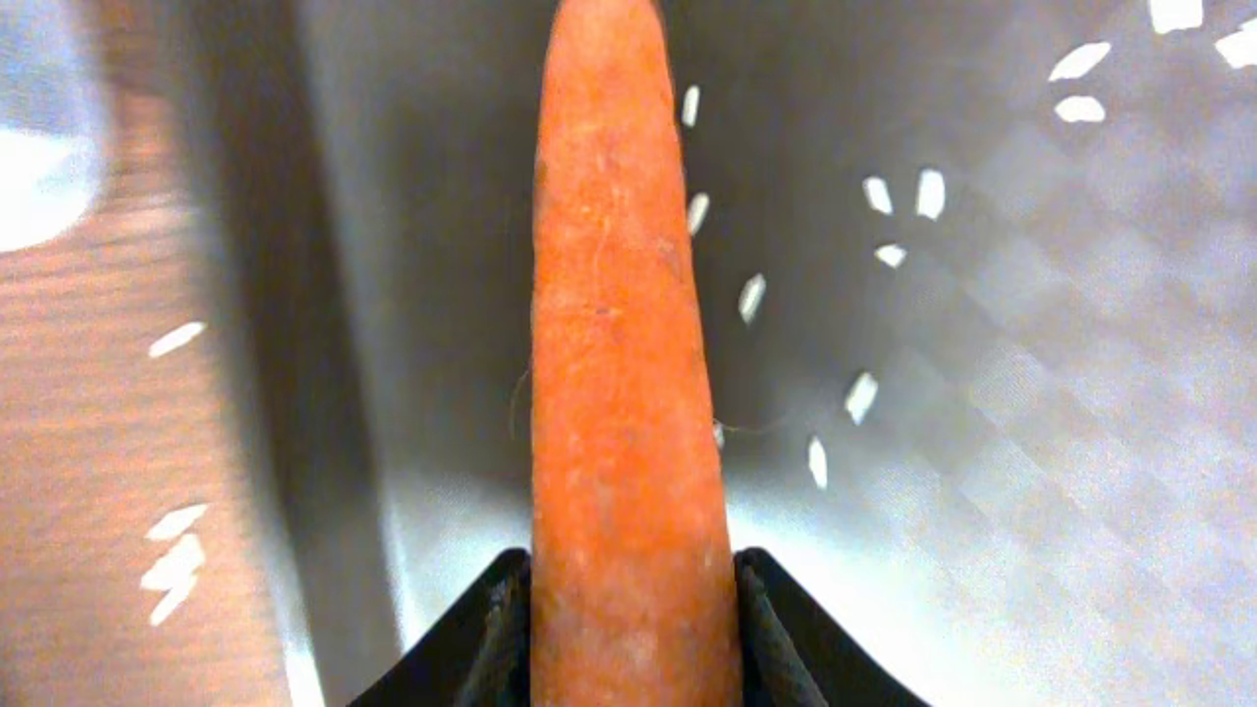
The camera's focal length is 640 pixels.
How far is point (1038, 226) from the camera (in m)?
0.102
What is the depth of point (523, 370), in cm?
10.5
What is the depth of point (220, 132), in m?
0.094
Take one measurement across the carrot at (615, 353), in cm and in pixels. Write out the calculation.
Physical size: about 2.3 cm
Endpoints: (533, 353), (704, 353)
Apparent size = 704 - 533 = 171 px
